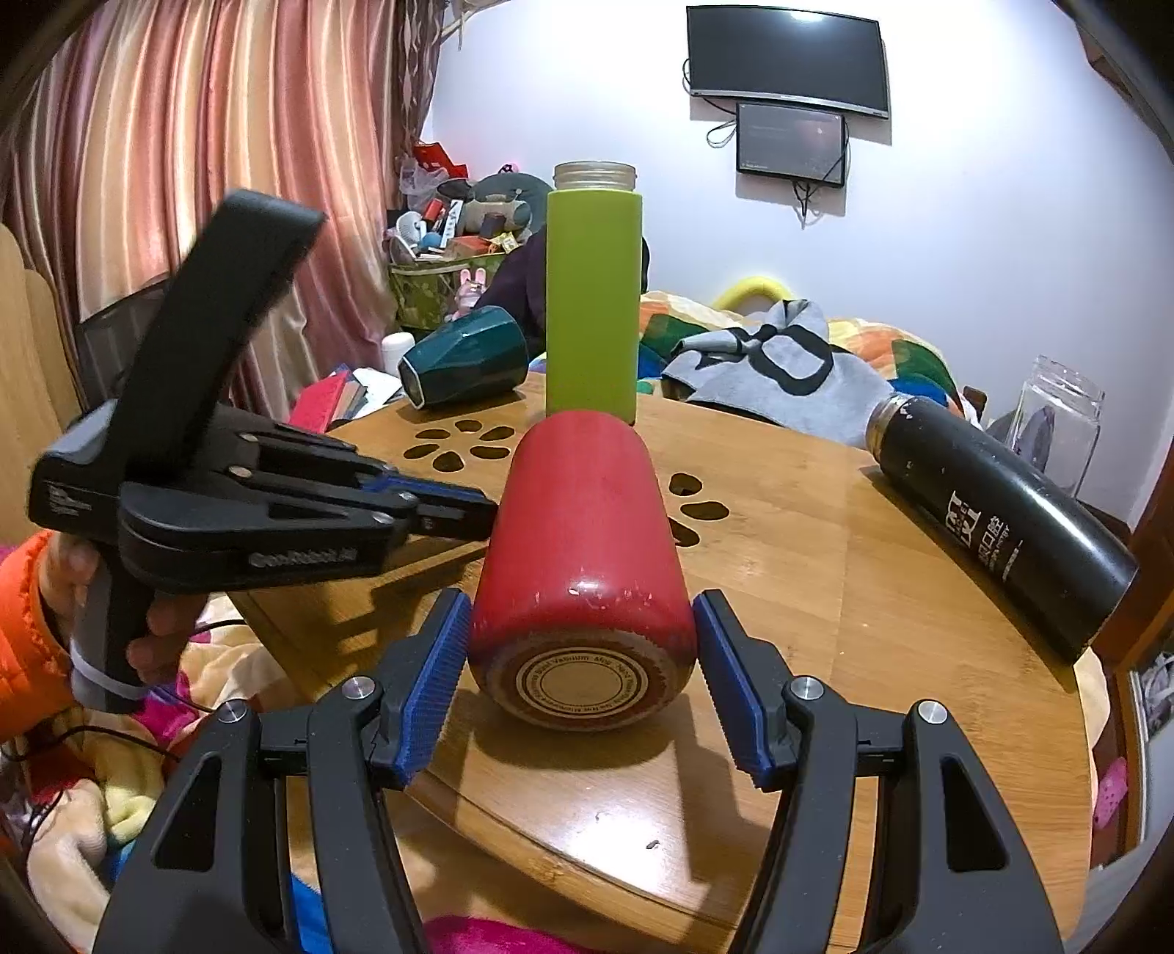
(1) With axes x right, y down, z forward, give the vector in cm that goes from the camera to the black bottle.
Solution: (20.4, -1.3, 20.5)
